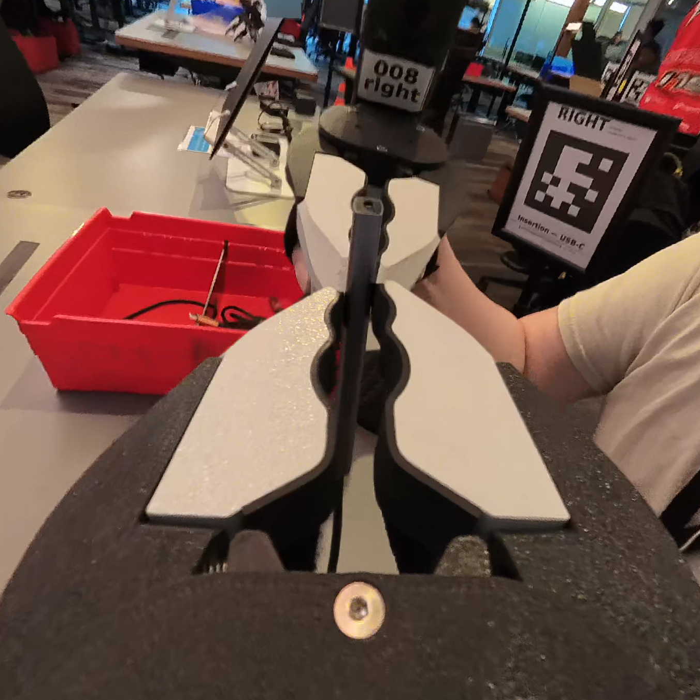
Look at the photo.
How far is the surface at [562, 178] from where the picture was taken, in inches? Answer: 30.1
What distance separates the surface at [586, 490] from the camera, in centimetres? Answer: 6.8
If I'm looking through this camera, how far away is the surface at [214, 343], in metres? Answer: 0.382
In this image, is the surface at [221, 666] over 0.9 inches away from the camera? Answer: Yes.
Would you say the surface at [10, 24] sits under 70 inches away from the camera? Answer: No.
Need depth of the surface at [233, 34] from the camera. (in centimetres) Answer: 192.6
